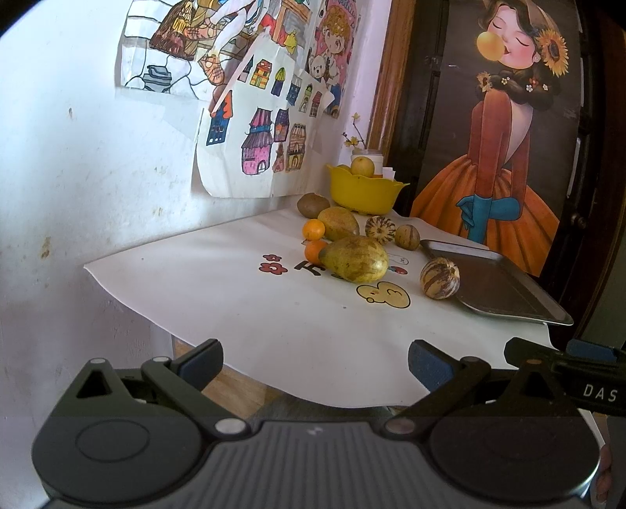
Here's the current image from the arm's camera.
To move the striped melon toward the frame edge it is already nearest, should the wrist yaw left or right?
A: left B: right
A
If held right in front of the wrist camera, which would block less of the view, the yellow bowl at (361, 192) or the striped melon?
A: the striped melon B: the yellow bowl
A
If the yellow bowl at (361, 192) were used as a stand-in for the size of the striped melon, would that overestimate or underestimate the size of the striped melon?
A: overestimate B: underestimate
A
